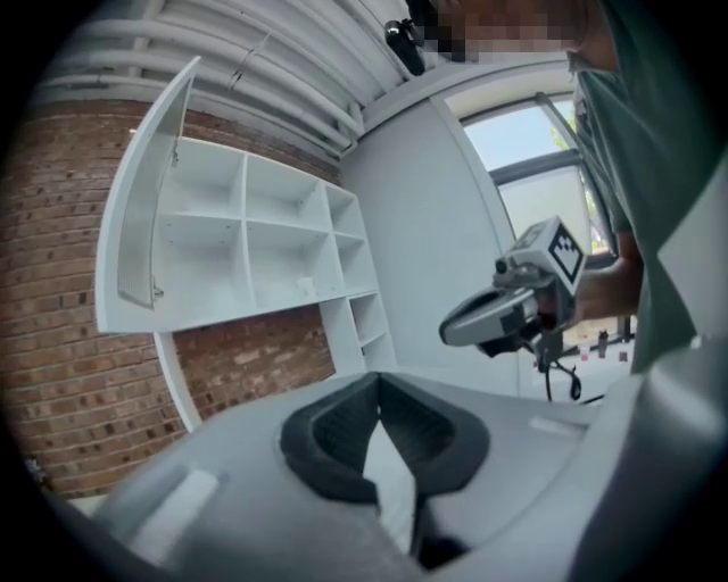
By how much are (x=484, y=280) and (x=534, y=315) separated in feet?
3.282

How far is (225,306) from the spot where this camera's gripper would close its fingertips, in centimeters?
75.9

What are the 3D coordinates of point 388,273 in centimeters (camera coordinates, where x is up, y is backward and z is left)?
(14.2, -129.7, -11.2)

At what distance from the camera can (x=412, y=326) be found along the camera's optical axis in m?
1.235

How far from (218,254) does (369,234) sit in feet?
3.417

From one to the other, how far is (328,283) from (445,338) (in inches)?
30.07

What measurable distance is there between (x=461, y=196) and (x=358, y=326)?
1.110m

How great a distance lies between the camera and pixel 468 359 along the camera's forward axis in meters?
1.040

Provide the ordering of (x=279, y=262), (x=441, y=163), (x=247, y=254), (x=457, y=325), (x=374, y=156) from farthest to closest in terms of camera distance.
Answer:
(x=374, y=156) → (x=441, y=163) → (x=279, y=262) → (x=247, y=254) → (x=457, y=325)

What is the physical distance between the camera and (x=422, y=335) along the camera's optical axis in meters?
1.197

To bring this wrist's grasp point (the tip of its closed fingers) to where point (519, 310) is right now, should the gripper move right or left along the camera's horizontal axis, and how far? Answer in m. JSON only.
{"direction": "right", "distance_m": 0.122}

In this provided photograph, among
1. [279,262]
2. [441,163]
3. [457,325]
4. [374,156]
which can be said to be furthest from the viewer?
[374,156]

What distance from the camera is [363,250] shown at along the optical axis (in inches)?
42.17

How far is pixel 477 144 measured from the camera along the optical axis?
1.067 meters

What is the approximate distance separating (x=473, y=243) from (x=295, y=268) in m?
1.070

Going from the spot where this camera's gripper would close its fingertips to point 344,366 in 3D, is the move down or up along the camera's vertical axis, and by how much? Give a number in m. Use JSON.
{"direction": "down", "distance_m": 0.352}

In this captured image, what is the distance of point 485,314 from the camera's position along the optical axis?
13.9 centimetres

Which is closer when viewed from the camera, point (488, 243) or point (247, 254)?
point (247, 254)

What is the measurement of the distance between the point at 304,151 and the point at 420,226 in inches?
45.49

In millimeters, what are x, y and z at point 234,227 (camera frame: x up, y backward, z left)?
(230, -497, 496)

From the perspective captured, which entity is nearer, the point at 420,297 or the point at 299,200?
the point at 299,200

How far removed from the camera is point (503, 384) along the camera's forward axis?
3.015ft

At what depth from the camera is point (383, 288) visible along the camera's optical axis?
4.363 feet

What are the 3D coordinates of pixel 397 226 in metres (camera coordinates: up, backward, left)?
(0.486, -1.226, -0.177)

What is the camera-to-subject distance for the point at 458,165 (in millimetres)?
948

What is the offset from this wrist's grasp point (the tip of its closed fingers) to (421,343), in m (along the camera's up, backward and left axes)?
(-0.327, -1.097, -0.341)

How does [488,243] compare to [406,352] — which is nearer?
[488,243]
